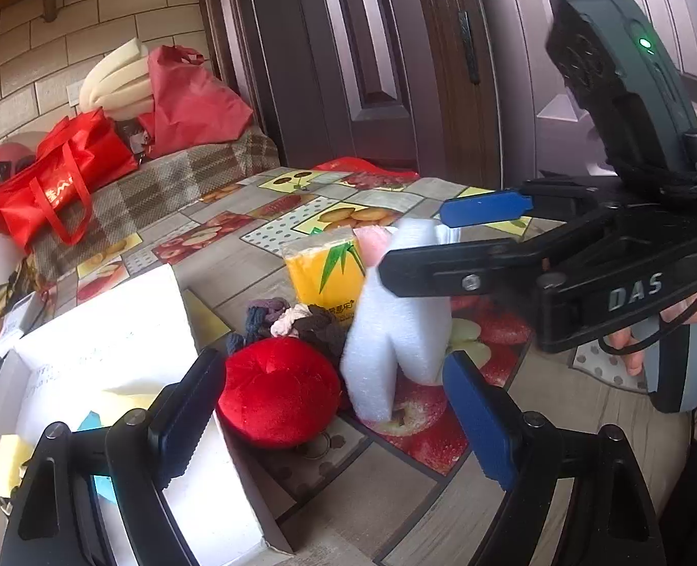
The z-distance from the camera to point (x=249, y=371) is 15.4 cm.
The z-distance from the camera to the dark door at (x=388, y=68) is 67.6 cm.
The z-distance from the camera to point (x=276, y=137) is 85.4 cm.
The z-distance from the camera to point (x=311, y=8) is 69.1 cm.
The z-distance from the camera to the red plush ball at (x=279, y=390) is 13.7 cm.
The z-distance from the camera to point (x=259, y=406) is 13.3 cm.
